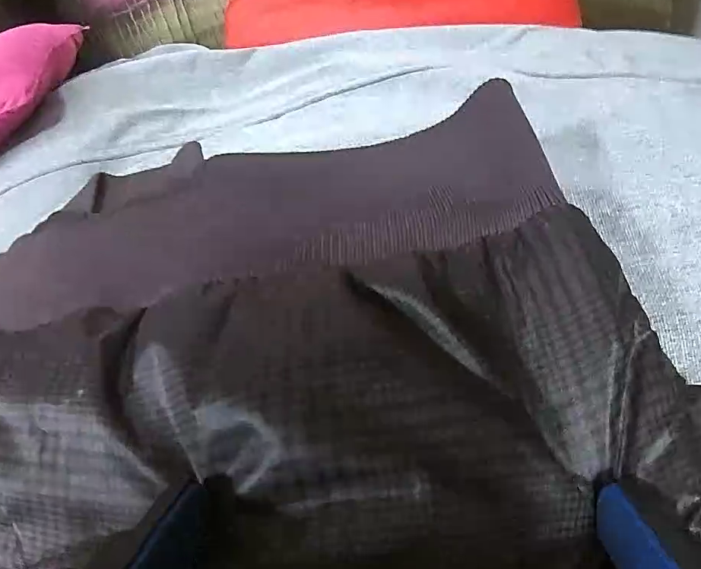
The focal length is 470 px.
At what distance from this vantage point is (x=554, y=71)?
11.30 inches

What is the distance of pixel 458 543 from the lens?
91 mm

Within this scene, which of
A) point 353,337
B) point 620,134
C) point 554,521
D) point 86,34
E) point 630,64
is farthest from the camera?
point 86,34

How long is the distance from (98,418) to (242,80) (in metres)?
0.353

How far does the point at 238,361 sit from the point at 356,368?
31 millimetres

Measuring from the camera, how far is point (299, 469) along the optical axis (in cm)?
10.1

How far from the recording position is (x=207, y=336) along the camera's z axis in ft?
0.409

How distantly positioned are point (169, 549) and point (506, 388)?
0.088m

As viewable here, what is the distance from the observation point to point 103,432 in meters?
0.111

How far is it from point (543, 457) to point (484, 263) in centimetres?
5.6

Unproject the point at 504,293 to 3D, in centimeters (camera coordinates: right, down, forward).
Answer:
(4.2, 0.2, 12.3)

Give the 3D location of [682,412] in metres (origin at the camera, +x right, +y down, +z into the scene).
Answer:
(0.086, 0.031, 0.095)

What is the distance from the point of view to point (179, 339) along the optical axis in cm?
12.5

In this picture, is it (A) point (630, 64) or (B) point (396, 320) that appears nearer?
(B) point (396, 320)

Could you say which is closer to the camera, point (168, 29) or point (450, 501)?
point (450, 501)

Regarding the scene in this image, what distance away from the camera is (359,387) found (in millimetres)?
109

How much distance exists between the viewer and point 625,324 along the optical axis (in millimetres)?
107

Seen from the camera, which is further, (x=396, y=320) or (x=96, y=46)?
(x=96, y=46)

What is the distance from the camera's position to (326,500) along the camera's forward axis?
0.101 metres

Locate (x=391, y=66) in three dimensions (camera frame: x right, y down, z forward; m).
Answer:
(0.028, -0.169, 0.332)

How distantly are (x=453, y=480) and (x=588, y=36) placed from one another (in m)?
0.387

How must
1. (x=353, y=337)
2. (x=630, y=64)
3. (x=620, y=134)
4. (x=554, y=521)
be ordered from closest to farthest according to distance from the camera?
(x=554, y=521)
(x=353, y=337)
(x=620, y=134)
(x=630, y=64)

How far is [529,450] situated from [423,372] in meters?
0.032
